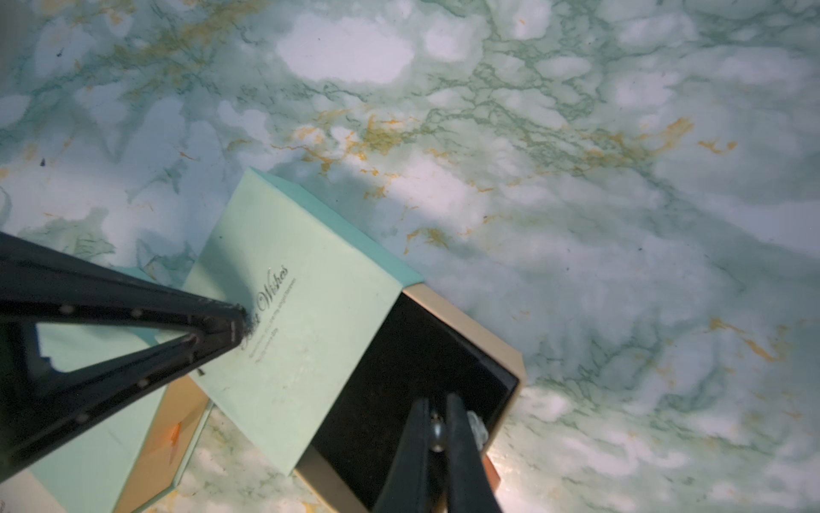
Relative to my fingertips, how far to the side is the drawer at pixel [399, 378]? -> 1.1 cm left
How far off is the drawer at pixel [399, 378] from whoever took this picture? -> approximately 11.3 cm
